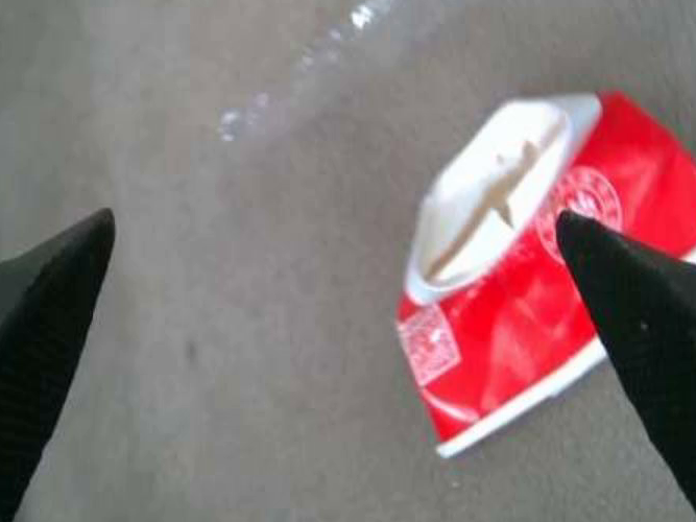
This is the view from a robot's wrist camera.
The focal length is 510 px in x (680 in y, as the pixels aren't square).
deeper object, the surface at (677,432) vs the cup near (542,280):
the cup near (542,280)
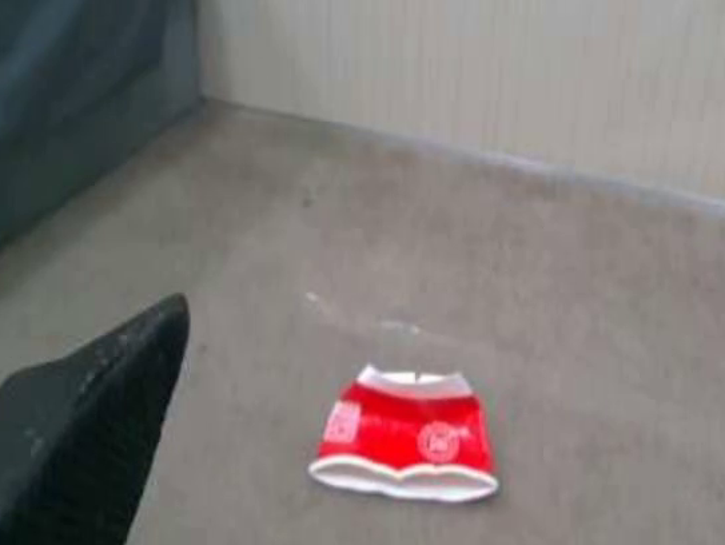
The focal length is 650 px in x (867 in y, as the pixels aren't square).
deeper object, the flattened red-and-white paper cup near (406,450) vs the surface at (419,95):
the surface at (419,95)
